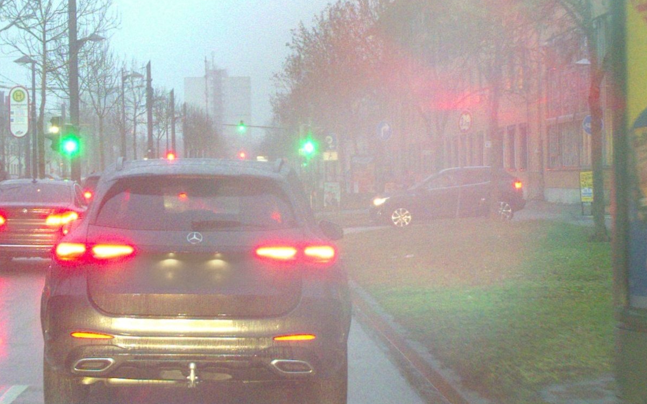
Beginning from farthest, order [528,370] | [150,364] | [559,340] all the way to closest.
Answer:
[559,340]
[528,370]
[150,364]

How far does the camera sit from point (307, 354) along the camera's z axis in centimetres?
1027

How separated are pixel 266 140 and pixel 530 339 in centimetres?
541

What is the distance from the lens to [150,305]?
33.7 ft

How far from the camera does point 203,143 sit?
405 inches

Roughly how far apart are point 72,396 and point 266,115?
1.89 meters

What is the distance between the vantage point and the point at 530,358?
1392 cm

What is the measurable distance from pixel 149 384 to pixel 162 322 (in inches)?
13.8

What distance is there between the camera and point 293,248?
1034 cm

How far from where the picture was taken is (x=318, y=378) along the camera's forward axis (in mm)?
10286

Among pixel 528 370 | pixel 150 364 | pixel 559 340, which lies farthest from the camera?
pixel 559 340

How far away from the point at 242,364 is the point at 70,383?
0.96 meters

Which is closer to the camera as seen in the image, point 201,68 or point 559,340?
point 201,68

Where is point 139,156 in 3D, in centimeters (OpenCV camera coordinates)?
(-103, -25, 1027)

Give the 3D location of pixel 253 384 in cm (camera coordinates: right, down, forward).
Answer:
(-39, 102, 1028)

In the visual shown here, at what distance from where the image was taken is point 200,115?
10336 millimetres

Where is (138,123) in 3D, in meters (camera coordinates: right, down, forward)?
(-1.03, -0.43, 10.25)

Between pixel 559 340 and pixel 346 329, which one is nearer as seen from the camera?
pixel 346 329

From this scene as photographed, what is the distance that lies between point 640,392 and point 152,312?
295cm

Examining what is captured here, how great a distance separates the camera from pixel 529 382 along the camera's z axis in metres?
12.2

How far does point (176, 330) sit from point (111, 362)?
41cm

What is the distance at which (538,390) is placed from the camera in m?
12.2
